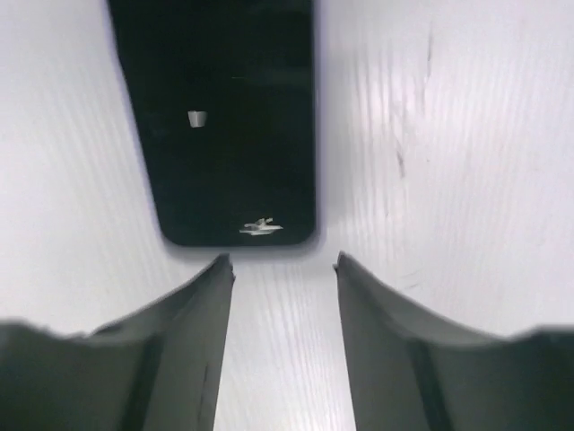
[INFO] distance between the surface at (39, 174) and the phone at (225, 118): 0.090 metres.
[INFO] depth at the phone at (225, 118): 0.133 metres.
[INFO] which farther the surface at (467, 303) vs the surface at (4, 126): The surface at (467, 303).
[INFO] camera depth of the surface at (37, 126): 0.142 metres.
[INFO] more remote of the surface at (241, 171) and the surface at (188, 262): The surface at (188, 262).
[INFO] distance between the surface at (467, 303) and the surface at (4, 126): 0.233 metres.
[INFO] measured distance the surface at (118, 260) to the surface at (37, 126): 0.069 metres.
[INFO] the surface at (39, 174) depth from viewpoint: 0.152 metres.
